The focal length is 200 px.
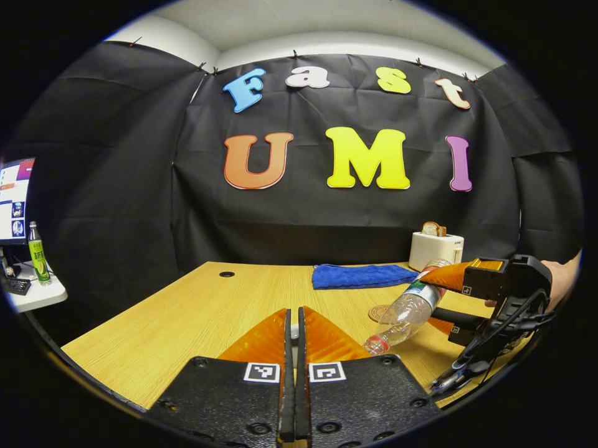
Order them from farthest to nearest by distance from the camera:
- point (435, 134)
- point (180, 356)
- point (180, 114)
point (180, 114)
point (435, 134)
point (180, 356)

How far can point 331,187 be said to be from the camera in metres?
0.672

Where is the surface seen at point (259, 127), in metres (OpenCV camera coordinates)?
(-0.164, -0.461, 0.721)

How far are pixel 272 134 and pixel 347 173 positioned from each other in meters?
0.348

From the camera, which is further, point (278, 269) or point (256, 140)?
point (256, 140)

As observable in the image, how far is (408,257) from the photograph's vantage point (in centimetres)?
68.0

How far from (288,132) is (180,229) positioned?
2.040 feet

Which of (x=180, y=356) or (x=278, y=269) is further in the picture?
(x=278, y=269)

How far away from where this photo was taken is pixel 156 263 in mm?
596

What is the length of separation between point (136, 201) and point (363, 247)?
2.790 ft

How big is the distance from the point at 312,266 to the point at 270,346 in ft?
1.998

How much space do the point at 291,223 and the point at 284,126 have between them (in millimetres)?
449

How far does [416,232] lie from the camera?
2.056 feet

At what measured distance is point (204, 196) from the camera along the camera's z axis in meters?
0.701

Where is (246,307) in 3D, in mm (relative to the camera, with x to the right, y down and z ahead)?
(-110, 198, 366)

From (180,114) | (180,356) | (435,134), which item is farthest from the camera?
(180,114)

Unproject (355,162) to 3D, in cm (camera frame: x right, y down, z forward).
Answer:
(20.4, -25.5, 66.0)

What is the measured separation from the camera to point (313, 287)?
494 mm

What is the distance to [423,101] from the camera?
1.990 ft

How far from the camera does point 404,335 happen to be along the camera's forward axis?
154mm

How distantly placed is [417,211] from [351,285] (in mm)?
419

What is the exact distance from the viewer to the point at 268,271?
1.987 ft
